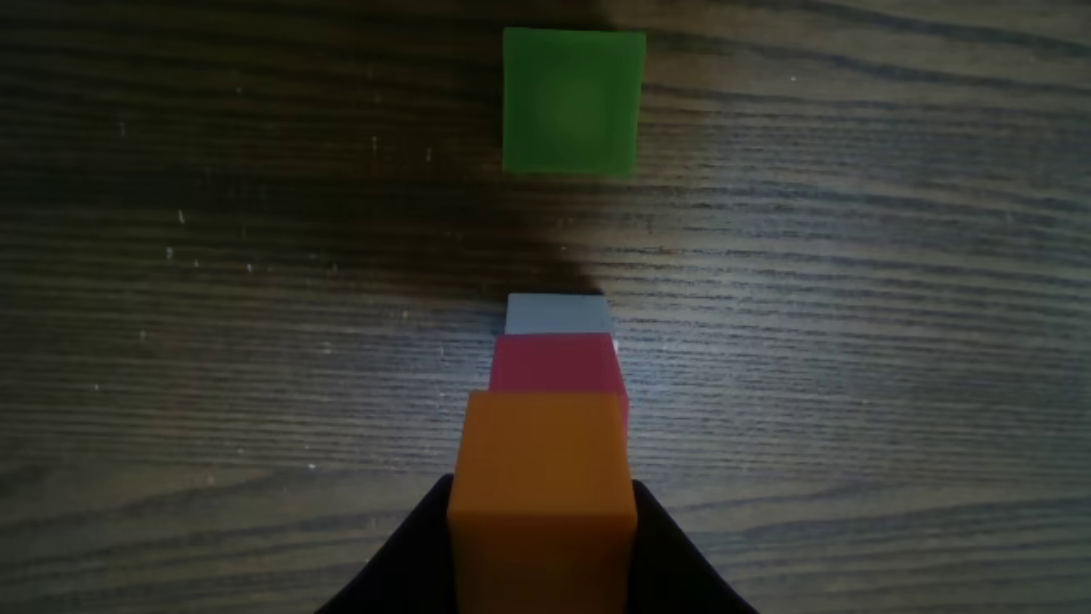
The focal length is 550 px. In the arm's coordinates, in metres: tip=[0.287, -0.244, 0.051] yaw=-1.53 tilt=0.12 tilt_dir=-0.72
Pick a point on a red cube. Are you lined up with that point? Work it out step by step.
Red cube: at (559, 365)
Going straight down, the gripper lands at: (534, 512)
Gap right in the image ≈ 0.006 m
Gap up in the image ≈ 0.015 m
Image right, in the arm's axes = (cos(yaw), sin(yaw)) = (cos(-1.53), sin(-1.53)) = (0.041, -0.999)
Image up, in the arm's axes = (-sin(yaw), cos(yaw)) = (0.999, 0.041)
Move = gap right * image right + gap up * image up = 0.006 * (0.041, -0.999) + 0.015 * (0.999, 0.041) = (0.015, -0.005) m
Target = tip + move = (0.287, -0.244) + (0.015, -0.005) = (0.302, -0.249) m
Length of the move = sqrt(0.015^2 + (-0.005)^2) = 0.016 m
Lined up (within 0.02 m)? 0.016 < 0.02, so yes
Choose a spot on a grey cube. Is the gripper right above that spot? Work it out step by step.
Grey cube: at (558, 314)
Going straight down, the gripper lands at: (534, 512)
Gap right in the image ≈ 0.007 m
Gap up in the image ≈ 0.016 m
Image right, in the arm's axes = (cos(yaw), sin(yaw)) = (cos(-1.53), sin(-1.53)) = (0.041, -0.999)
Image up, in the arm's axes = (-sin(yaw), cos(yaw)) = (0.999, 0.041)
Move = gap right * image right + gap up * image up = 0.007 * (0.041, -0.999) + 0.016 * (0.999, 0.041) = (0.016, -0.006) m
Target = tip + move = (0.287, -0.244) + (0.016, -0.006) = (0.303, -0.250) m
Length of the move = sqrt(0.016^2 + (-0.006)^2) = 0.017 m
Lined up (within 0.02 m)? 0.017 < 0.02, so yes
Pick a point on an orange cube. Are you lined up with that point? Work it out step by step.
Orange cube: at (544, 486)
Going straight down, the gripper lands at: (534, 512)
Gap right in the image ≈ 0.001 m
Gap up in the image ≈ 0.017 m
Image right, in the arm's axes = (cos(yaw), sin(yaw)) = (cos(-1.53), sin(-1.53)) = (0.041, -0.999)
Image up, in the arm's axes = (-sin(yaw), cos(yaw)) = (0.999, 0.041)
Move = gap right * image right + gap up * image up = 0.001 * (0.041, -0.999) + 0.017 * (0.999, 0.041) = (0.017, 0.000) m
Target = tip + move = (0.287, -0.244) + (0.017, 0.000) = (0.304, -0.244) m
Length of the move = sqrt(0.017^2 + 0.000^2) = 0.017 m
Lined up (within 0.02 m)? 0.017 < 0.02, so yes
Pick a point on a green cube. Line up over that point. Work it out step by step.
Green cube: at (573, 99)
Going straight down, the gripper lands at: (534, 512)
Gap right in the image ≈ 0.009 m
Gap up in the image ≈ 0.067 m
Image right, in the arm's axes = (cos(yaw), sin(yaw)) = (cos(-1.53), sin(-1.53)) = (0.041, -0.999)
Image up, in the arm's axes = (-sin(yaw), cos(yaw)) = (0.999, 0.041)
Move = gap right * image right + gap up * image up = 0.009 * (0.041, -0.999) + 0.067 * (0.999, 0.041) = (0.067, -0.006) m
Target = tip + move = (0.287, -0.244) + (0.067, -0.006) = (0.354, -0.250) m
Length of the move = sqrt(0.067^2 + (-0.006)^2) = 0.067 m
Lined up already (within 0.02 m)? 0.067 >= 0.02, so no
